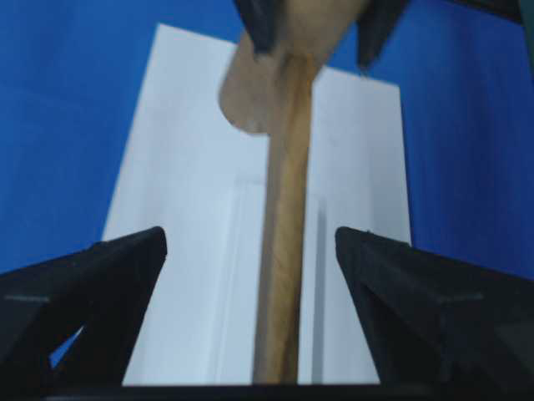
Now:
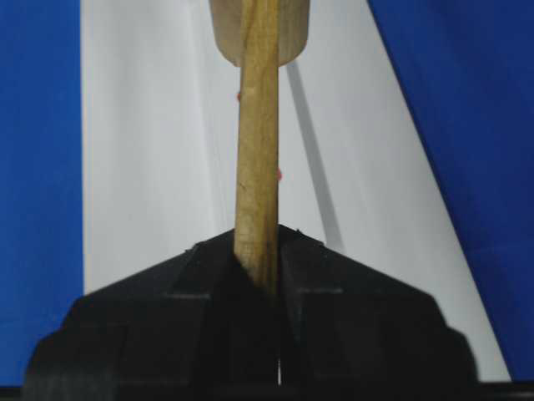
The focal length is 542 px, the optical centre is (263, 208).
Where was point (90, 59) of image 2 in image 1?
[119, 213]
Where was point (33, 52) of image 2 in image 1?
[61, 191]
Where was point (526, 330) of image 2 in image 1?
out of view
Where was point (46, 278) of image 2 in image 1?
out of view
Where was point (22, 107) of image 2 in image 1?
[30, 260]
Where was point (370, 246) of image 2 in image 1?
out of view
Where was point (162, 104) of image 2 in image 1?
[181, 294]
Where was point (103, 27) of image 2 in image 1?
[142, 176]
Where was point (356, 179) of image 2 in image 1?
out of view
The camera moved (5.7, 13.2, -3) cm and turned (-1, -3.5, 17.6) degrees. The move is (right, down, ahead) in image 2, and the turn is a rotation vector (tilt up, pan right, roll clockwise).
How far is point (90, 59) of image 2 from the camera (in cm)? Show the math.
In image 1: (119, 213)
Lens distortion: small
Without the rotation = (119, 213) rotated by (1, 3.5, -17.6) degrees = (160, 241)
Disparity in y = 241 − 59 = 182 px
Pixels from centre = 241 − 208 = 33 px
Depth = (focal length × move down − pixels from centre × move ahead) / disparity = (542 × 13.2 − 33 × (-3)) / 182 = (7154.4 − (-99)) / 182 = 7253.4 / 182 = 39.9 cm
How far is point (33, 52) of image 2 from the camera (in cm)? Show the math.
In image 1: (61, 191)
Lens distortion: small
Without the rotation = (61, 191) rotated by (1, 3.5, -17.6) degrees = (100, 238)
Disparity in y = 238 − 52 = 186 px
Pixels from centre = 238 − 208 = 30 px
Depth = (focal length × move down − pixels from centre × move ahead) / disparity = (542 × 13.2 − 30 × (-3)) / 186 = (7154.4 − (-90)) / 186 = 7244.4 / 186 = 38.9 cm
